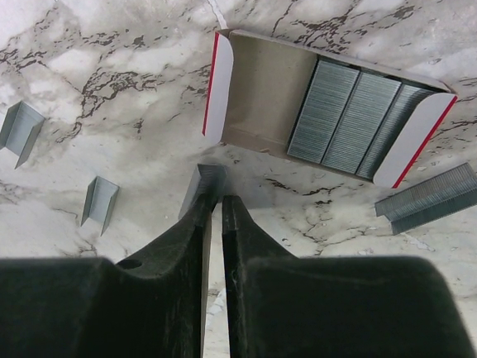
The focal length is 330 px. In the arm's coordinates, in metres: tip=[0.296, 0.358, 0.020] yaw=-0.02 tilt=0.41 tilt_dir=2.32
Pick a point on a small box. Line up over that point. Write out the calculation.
Small box: pixel (261, 74)
Going straight down, the gripper lands at: (219, 197)
Offset right in the picture ~ 0.017 m
Offset up in the picture ~ 0.060 m
Picture right, in the arm's axes = (cos(yaw), sin(yaw)) = (cos(-0.02), sin(-0.02)) = (1.000, -0.020)
Picture up, in the arm's axes = (-sin(yaw), cos(yaw)) = (0.020, 1.000)
Move = offset right * picture right + offset up * picture up = 0.017 * (1.000, -0.020) + 0.060 * (0.020, 1.000) = (0.018, 0.060) m
New position = tip + move = (0.296, 0.358) + (0.018, 0.060) = (0.314, 0.418) m
Distance to move = sqrt(0.018**2 + 0.060**2) = 0.063 m
Already lined up (within 0.02 m)? 0.063 >= 0.02, so no
